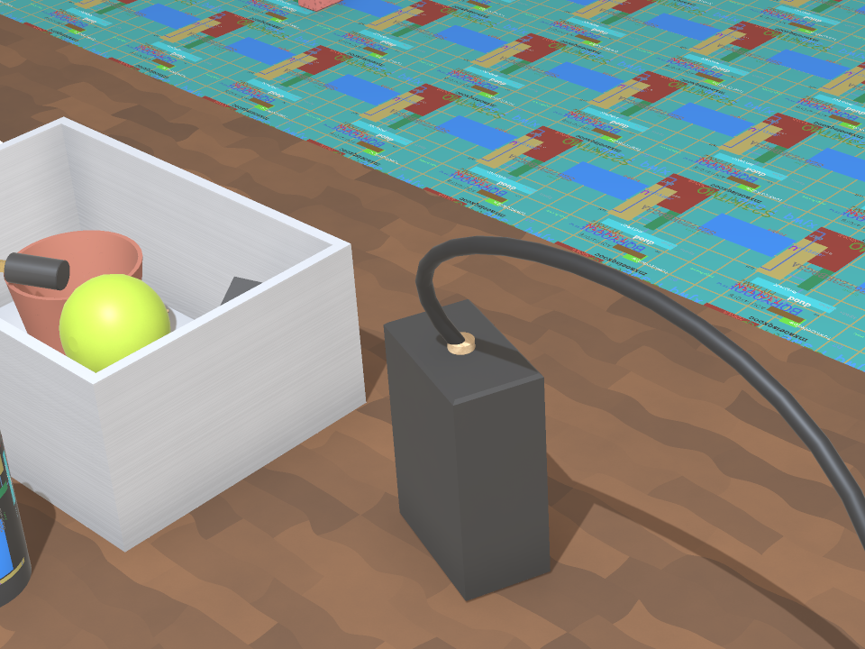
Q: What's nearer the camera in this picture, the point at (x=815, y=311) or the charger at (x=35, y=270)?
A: charger at (x=35, y=270)
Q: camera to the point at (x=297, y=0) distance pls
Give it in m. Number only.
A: 3.463
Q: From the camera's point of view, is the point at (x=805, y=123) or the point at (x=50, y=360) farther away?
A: point at (x=805, y=123)
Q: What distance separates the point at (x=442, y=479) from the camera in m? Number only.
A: 1.001
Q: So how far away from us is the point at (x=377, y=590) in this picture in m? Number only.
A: 1.038
